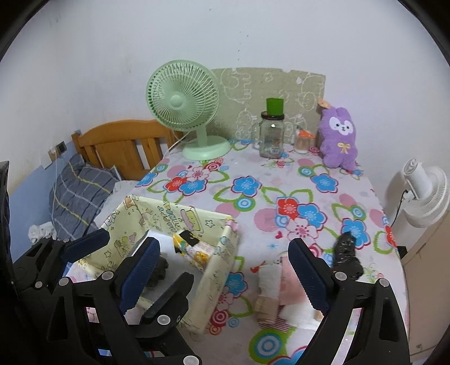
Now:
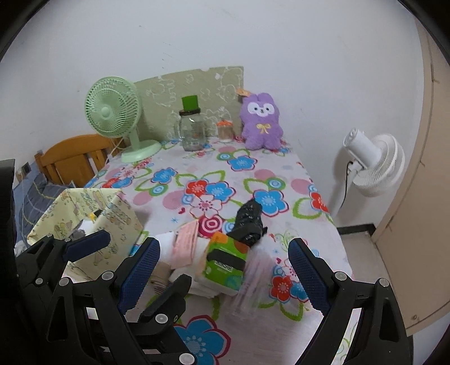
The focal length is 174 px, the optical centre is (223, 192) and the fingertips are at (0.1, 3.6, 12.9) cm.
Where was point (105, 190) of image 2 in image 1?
[202, 212]
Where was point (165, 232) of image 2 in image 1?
[271, 263]
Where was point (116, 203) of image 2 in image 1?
[229, 236]
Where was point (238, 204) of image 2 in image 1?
[331, 233]
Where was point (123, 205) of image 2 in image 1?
[232, 236]
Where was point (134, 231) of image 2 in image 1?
[232, 259]
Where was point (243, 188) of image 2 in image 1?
[332, 214]
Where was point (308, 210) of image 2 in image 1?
[384, 244]
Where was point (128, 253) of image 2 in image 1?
[224, 282]
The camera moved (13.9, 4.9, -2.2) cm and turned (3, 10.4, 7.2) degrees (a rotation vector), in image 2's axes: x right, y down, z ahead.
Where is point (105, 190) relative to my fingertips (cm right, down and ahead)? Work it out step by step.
Match in image 1: (202, 212)
Lens distortion: too large to triangulate
Estimated depth ≈ 24.6 cm
Right of the camera ≈ -20.2 cm
Down from the camera ≈ -0.3 cm
Offset = (right, down, depth) - fingertips = (-20.2, -0.3, 24.6) - (0.1, 3.6, 12.9) = (-20.3, -3.9, 11.7) cm
Between the fingers? no
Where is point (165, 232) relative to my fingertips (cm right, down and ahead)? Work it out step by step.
Match in image 1: (271, 263)
Lens distortion: too large to triangulate
Estimated depth ≈ 29.4 cm
Right of the camera ≈ -10.4 cm
Down from the camera ≈ 7.2 cm
Offset = (right, down, depth) - fingertips = (-10.4, 7.2, 29.4) - (0.1, 3.6, 12.9) = (-10.5, 3.6, 16.5) cm
Between the fingers? no
